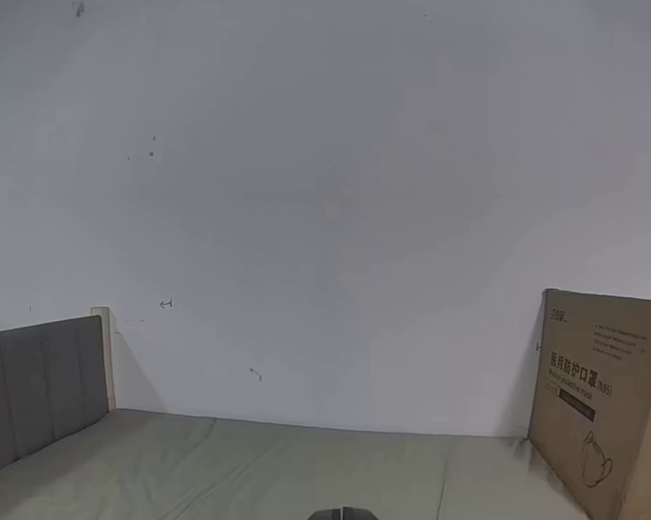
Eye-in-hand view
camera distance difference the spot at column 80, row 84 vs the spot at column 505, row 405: 282 mm
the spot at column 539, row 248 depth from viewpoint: 1138 mm
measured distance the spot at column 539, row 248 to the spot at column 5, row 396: 1628 mm
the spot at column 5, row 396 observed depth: 777 mm
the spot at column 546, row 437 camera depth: 944 mm
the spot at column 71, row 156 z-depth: 1381 mm
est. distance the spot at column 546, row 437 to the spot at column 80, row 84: 2182 mm
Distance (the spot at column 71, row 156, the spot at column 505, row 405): 1875 mm
